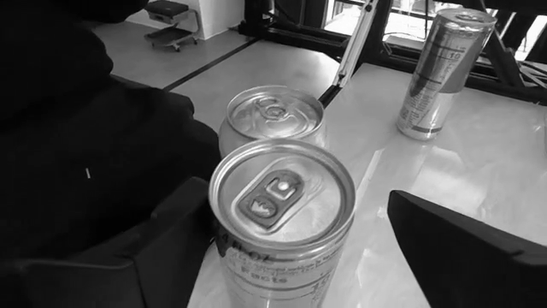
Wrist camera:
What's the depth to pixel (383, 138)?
348 millimeters

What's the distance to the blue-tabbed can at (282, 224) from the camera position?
84 millimeters

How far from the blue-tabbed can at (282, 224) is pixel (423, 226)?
43 millimeters

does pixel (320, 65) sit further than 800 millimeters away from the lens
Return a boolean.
false

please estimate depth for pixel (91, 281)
47 millimeters

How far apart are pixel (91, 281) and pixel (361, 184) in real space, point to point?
272 millimeters

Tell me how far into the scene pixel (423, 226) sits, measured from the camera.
85 millimeters

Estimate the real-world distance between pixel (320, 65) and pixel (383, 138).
221 millimeters

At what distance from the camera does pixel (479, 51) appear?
270 millimeters

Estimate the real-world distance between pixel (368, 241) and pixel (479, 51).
215 millimeters

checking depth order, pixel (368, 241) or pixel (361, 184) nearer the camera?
pixel (368, 241)

